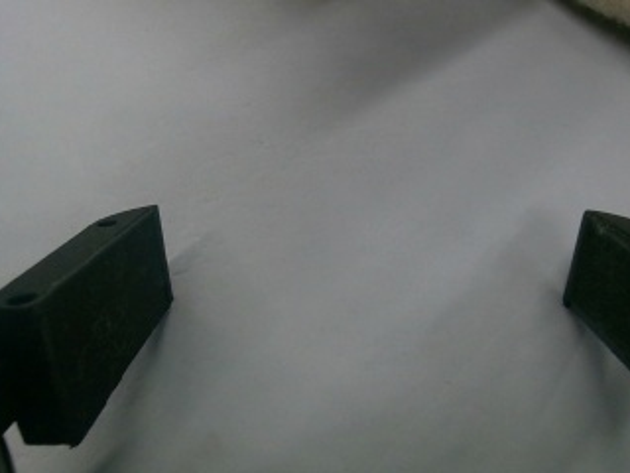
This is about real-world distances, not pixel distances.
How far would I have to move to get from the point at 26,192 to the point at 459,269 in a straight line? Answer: 11.1 centimeters
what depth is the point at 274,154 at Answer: 11.6 centimeters
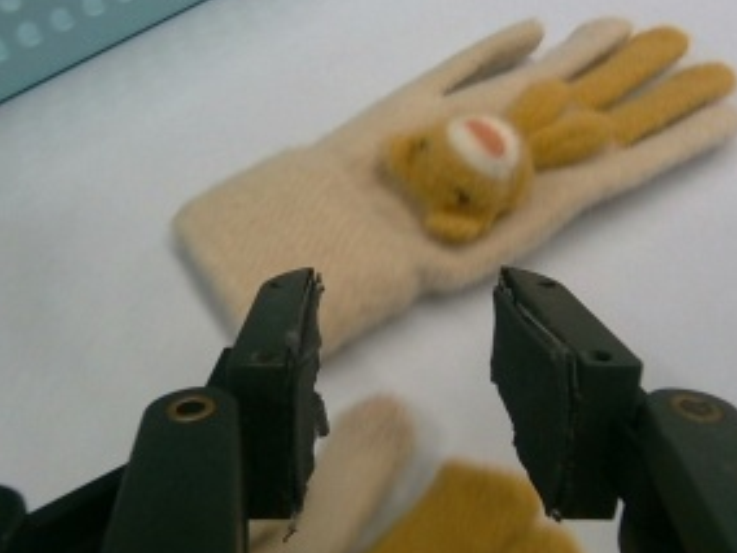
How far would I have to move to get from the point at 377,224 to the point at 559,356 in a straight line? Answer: 9.7 centimeters
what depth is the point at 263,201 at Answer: 17.1 centimeters
